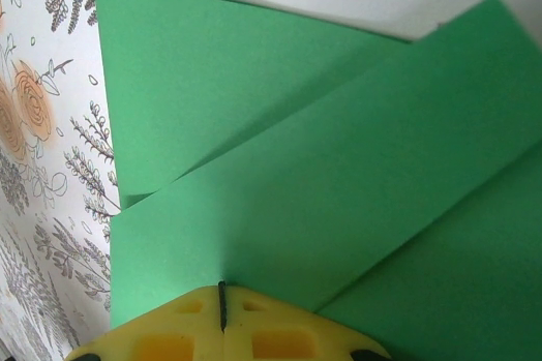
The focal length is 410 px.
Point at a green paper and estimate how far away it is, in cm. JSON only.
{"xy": [287, 217], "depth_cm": 7.2}
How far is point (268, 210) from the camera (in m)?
0.075
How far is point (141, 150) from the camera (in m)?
0.098
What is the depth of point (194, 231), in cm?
9.2
